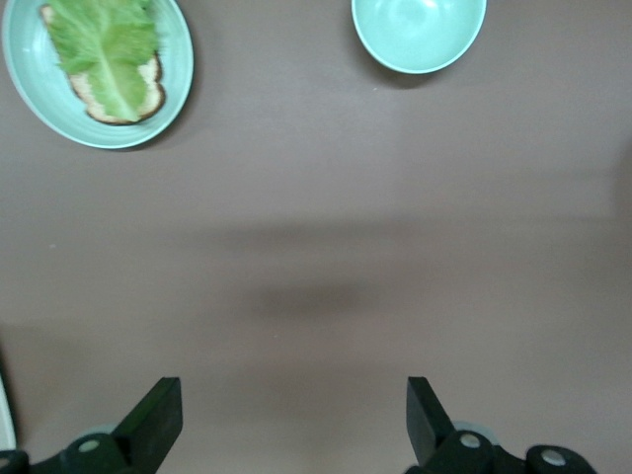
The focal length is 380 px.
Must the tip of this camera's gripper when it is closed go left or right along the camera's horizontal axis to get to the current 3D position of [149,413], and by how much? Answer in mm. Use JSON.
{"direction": "left", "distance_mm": 45}

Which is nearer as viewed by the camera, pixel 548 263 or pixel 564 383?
pixel 548 263

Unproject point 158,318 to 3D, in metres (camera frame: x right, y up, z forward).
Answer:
(-0.213, -0.102, 0.505)

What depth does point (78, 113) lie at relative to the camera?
43.7 cm

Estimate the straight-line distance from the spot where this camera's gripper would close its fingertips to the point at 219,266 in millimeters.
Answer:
346

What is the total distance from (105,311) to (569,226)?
612 millimetres

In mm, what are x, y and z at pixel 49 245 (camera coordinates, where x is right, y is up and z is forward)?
(-343, -5, 483)

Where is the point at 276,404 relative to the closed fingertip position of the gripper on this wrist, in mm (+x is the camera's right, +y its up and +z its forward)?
(-49, -166, 370)

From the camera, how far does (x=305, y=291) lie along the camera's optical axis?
496 mm

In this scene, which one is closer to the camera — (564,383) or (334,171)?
(334,171)

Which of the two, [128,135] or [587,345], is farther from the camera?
[587,345]

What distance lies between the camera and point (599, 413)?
0.54 metres

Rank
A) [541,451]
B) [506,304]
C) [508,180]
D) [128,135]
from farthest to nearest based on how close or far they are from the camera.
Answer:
[506,304], [508,180], [128,135], [541,451]

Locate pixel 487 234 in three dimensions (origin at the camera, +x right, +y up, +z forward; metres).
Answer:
(0.213, 0.009, 0.484)

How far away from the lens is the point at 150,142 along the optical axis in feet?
1.50

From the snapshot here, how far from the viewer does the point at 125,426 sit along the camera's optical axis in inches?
4.55

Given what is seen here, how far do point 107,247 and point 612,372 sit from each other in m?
0.70

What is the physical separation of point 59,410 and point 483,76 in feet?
2.33

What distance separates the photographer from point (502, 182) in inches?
18.50

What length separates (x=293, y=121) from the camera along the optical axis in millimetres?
452

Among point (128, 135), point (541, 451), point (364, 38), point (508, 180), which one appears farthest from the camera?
point (508, 180)

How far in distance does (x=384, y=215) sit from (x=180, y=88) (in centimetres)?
28.1

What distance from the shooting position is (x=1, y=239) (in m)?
0.48

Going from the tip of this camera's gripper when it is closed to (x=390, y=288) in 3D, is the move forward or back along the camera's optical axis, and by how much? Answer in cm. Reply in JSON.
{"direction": "forward", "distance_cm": 33.3}

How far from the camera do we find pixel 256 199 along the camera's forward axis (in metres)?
0.47

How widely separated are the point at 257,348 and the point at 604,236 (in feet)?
1.56

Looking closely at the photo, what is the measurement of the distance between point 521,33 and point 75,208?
0.57m
